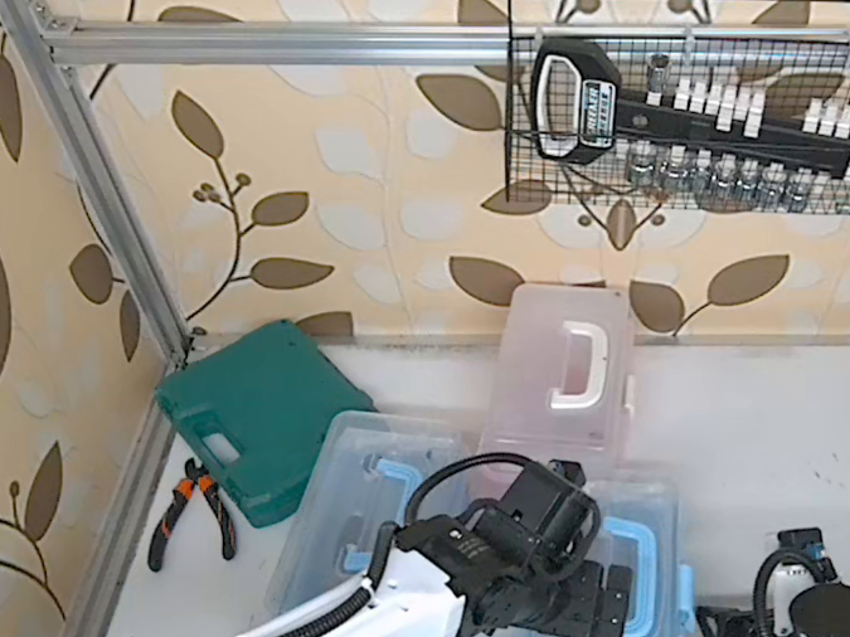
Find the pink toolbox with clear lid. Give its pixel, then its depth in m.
(563, 379), 1.023 m
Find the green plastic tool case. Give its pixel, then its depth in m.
(273, 395), 1.112 m
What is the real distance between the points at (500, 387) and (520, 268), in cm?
22.2
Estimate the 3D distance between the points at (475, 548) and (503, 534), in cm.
5.0
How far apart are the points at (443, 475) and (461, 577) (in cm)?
22.6
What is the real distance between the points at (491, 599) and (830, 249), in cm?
73.7
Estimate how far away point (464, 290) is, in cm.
120.3
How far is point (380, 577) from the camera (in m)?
0.56
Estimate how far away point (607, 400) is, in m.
1.00
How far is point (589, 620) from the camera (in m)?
0.76
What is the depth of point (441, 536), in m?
0.62
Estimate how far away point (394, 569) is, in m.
0.59
